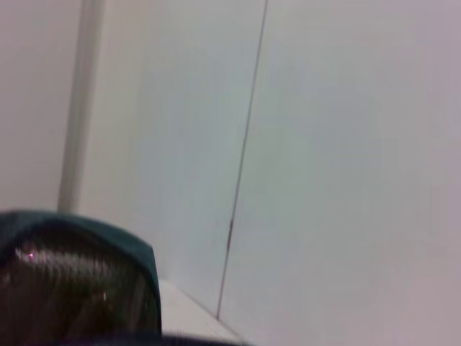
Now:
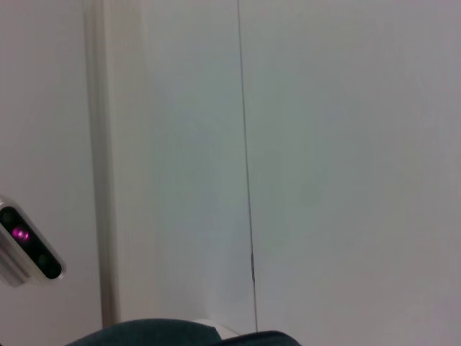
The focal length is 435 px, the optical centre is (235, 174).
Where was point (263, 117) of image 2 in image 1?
[272, 63]
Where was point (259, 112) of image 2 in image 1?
[269, 55]
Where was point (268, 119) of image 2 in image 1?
[278, 65]
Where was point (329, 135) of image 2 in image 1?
[350, 94]
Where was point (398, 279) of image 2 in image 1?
[397, 275]
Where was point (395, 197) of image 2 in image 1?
[416, 180]
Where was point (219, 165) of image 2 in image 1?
[206, 111]
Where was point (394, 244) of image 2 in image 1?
[402, 234]
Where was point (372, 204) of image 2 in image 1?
[385, 184]
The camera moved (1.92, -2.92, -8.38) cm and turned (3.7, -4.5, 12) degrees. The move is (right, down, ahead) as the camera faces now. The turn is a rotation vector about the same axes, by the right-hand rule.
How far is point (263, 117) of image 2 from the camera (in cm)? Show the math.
In image 1: (272, 63)
Lens distortion: small
Corrected for the turn = (272, 63) rotated by (-3.7, 4.5, -12) degrees = (285, 83)
Shift in y = 83 - 117 = -34 px
Pixels from centre = 83 - 174 = -91 px
Depth = (focal length * move down - pixels from centre * move ahead) / shift = (435 * (-2.92) - (-91) * (-8.38)) / (-34) = (-1270.2 - 762.58) / (-34) = -2032.78 / (-34) = 59.8 cm
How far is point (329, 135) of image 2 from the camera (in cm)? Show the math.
In image 1: (350, 94)
Lens distortion: small
Corrected for the turn = (350, 94) rotated by (-3.7, 4.5, -12) degrees = (369, 95)
Shift in x = 369 - 329 = 40 px
Pixels from centre = 369 - 235 = 134 px
Depth = (focal length * move right - pixels from centre * move ahead) / shift = (435 * 1.92 - 134 * (-8.38)) / 40 = (835.2 - (-1122.92)) / 40 = 1958.12 / 40 = 49.0 cm
